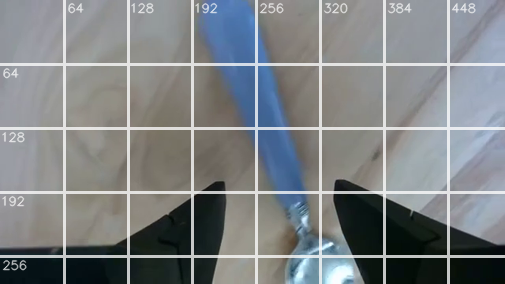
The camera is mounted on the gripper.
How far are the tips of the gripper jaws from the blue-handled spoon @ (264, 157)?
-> 0.6 inches
